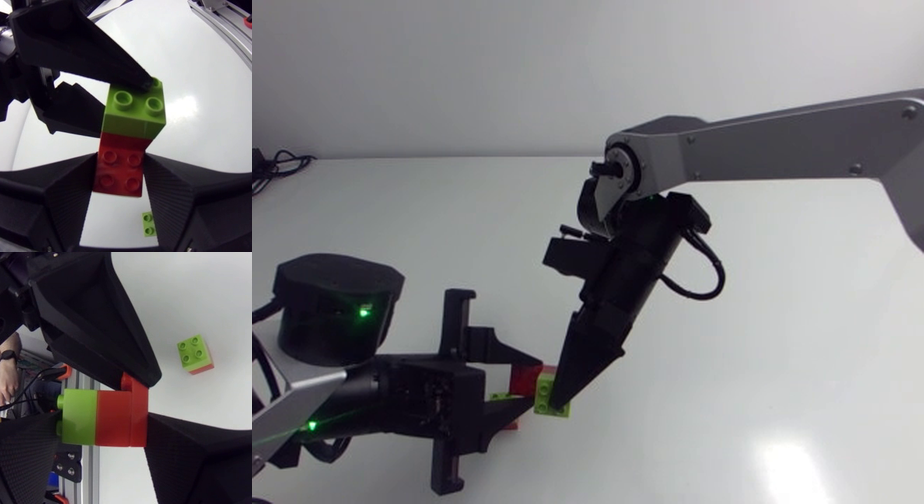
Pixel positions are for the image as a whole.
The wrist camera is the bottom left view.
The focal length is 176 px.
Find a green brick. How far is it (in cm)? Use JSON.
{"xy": [77, 418], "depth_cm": 10.7}
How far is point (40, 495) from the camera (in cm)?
7.8
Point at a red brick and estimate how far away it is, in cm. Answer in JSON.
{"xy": [121, 418], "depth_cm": 10.7}
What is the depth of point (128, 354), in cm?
9.4
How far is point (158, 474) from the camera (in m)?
0.088
